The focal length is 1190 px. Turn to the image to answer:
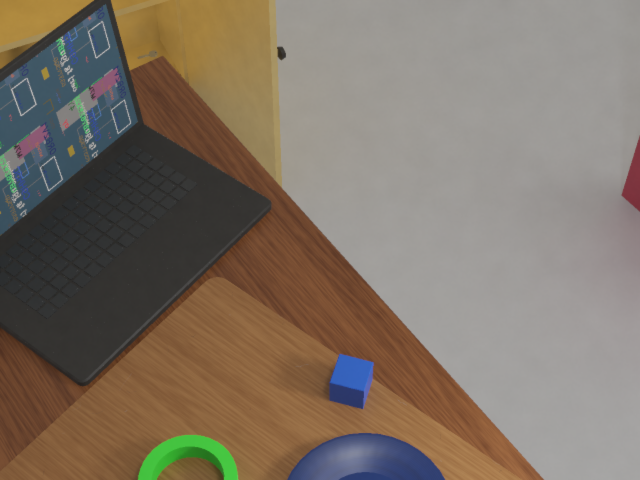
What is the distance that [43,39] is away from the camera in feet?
4.53

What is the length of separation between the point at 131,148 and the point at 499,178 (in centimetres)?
131.5

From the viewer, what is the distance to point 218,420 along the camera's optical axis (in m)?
1.31

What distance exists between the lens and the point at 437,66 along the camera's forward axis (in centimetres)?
292.1

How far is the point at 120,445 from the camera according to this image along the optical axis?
4.246 ft

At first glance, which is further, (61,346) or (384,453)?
(61,346)

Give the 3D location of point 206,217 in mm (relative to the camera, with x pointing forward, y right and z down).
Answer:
(1480, -141, -28)

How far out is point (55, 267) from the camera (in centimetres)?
142.9

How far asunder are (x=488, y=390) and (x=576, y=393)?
0.17 metres

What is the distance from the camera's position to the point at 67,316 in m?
1.39

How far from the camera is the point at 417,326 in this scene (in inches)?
96.09

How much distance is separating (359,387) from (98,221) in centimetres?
40.8

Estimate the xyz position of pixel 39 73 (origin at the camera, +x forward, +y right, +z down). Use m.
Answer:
(1.391, -0.327, -0.194)

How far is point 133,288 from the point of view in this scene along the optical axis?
1411mm

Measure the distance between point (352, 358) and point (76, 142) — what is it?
458 mm

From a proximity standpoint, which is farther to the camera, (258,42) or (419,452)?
(258,42)

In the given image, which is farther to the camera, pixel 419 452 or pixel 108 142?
pixel 108 142
